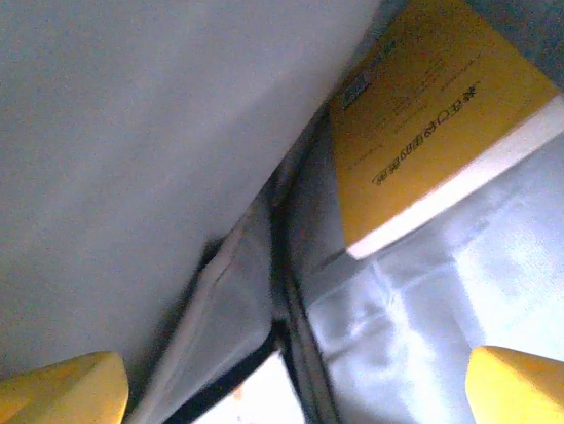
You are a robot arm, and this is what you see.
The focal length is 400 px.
Give me the depth of pixel (530,177). [centimetres] Answer: 18.8
Is the gap between the camera and pixel (10,402) smaller than 3 cm? (Y/N) Answer: N
Measure the straight-line distance from pixel (425,285) to pixel (306,186). [centimetres] Answer: 12.2
How far is pixel (356,143) from me, looking through this camera, in centimetres? Answer: 26.9
In three-dimensional space, how far apart are pixel (22,60) and pixel (10,402), in centimetres? Answer: 6.6
Is pixel (25,104) further back in the scene than pixel (425,285)? (Y/N) Answer: N
Which is nearer to the camera, would you say: pixel (22,60) or pixel (306,186)? Answer: pixel (22,60)
Measure how far pixel (25,104) and pixel (356,143) are from each other. [centimetres] Answer: 21.3
